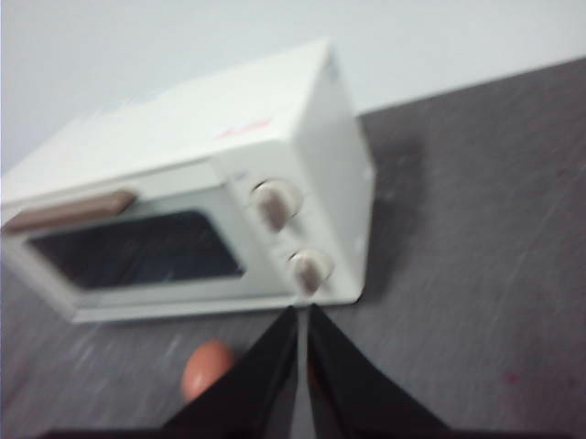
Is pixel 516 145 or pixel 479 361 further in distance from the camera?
pixel 516 145

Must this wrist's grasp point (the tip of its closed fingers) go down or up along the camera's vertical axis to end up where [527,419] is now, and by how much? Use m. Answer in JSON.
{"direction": "down", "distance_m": 0.105}

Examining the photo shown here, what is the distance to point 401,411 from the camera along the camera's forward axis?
7.0 centimetres

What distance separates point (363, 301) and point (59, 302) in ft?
1.169

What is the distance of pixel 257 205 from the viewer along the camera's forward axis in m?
0.308

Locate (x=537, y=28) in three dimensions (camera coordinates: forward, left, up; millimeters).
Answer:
(595, -342, 273)

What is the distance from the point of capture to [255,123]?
304 mm

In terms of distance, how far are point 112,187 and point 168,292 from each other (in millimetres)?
139

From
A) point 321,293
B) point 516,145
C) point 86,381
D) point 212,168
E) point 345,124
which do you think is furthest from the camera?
point 516,145

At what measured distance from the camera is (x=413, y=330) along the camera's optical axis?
357 mm

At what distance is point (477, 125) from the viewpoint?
56.7 cm

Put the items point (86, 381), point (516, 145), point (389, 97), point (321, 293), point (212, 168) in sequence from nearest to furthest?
point (212, 168) < point (321, 293) < point (86, 381) < point (516, 145) < point (389, 97)

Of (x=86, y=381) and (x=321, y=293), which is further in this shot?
(x=86, y=381)

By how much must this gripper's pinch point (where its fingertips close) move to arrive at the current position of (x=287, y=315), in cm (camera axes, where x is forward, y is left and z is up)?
(-1.2, 0.4, 0.3)

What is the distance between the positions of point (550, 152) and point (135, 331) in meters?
0.521

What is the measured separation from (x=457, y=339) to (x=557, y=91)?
419 mm

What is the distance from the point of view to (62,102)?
0.828 meters

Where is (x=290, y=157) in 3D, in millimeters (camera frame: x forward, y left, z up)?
(280, 6, 41)

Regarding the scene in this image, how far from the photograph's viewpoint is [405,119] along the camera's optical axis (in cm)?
65.4

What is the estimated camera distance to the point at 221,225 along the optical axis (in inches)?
13.43

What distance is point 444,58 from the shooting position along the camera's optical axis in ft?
2.120

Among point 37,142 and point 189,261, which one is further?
point 37,142

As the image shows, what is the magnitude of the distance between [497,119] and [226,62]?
44.4 cm

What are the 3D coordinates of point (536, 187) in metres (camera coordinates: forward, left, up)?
(0.437, -0.248, 0.032)

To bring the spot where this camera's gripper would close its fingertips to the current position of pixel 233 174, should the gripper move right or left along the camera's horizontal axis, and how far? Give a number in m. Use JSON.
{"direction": "left", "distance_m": 0.050}

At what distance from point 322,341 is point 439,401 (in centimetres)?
25.3

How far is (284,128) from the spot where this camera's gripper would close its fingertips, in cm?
17.9
